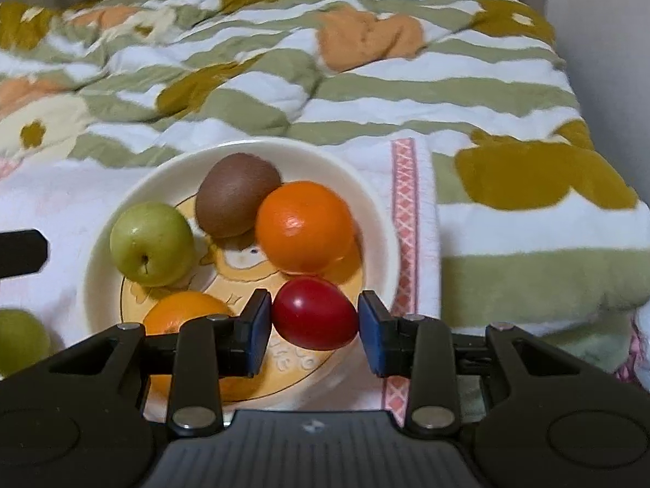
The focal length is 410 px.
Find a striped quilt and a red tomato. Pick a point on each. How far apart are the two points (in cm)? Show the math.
Striped quilt: at (252, 74), depth ~ 66.8 cm
Red tomato: at (315, 313), depth ~ 13.3 cm
Offset in the image plane ~ 27.5 cm
Depth offset = 66.8 - 13.3 = 53.5 cm
Distance = sqrt(offset in the image plane**2 + depth offset**2) = sqrt(27.5**2 + 53.5**2) = 60.2 cm
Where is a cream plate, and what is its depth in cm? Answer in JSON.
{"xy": [375, 216], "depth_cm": 23.8}
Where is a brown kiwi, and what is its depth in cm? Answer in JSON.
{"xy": [237, 193], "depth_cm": 25.3}
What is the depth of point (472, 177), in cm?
43.2
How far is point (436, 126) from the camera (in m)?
0.56
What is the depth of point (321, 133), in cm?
62.5
